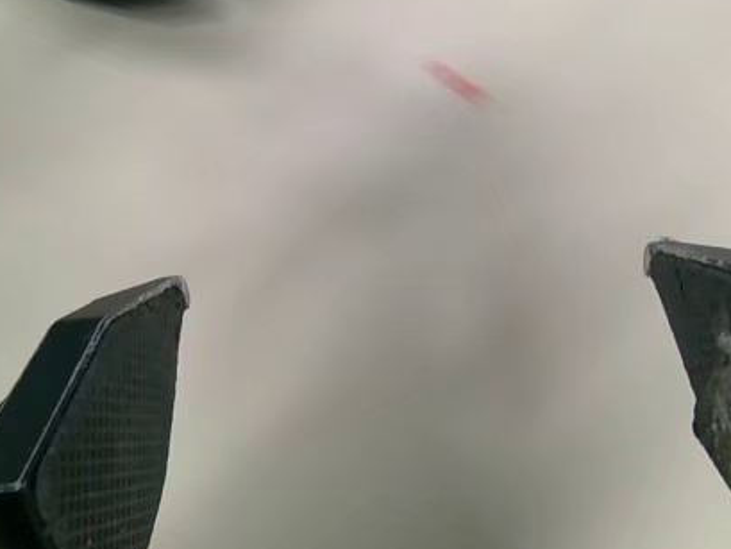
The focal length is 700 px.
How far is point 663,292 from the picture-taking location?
9.9cm

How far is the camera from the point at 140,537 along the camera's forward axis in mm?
82

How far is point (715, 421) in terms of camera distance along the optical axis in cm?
8.6

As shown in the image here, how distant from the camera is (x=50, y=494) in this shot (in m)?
0.063

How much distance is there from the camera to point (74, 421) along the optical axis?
0.220 ft

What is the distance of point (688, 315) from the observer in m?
0.091

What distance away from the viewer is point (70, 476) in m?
0.066

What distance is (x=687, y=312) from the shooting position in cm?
9.2

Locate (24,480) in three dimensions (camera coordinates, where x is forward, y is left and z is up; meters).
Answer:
(0.060, 0.029, -0.017)

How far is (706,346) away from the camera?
3.39 inches
